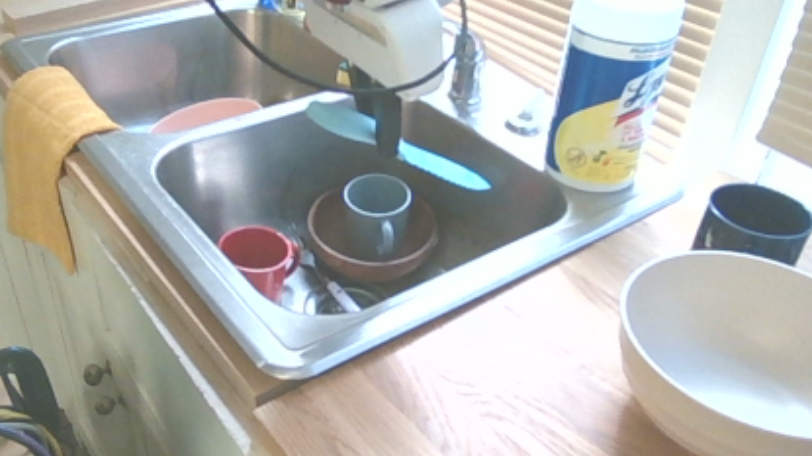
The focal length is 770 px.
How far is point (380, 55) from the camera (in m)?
0.628
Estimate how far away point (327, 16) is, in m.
0.701
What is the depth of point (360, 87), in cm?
71.6
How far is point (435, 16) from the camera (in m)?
0.588
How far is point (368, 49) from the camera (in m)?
0.645
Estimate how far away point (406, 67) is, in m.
0.595
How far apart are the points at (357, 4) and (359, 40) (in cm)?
5.4
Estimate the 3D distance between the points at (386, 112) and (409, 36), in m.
0.123
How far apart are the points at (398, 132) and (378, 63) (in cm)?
10.2
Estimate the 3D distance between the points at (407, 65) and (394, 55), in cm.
1.3
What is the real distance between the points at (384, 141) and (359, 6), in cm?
15.6
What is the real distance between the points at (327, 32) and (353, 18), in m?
0.064
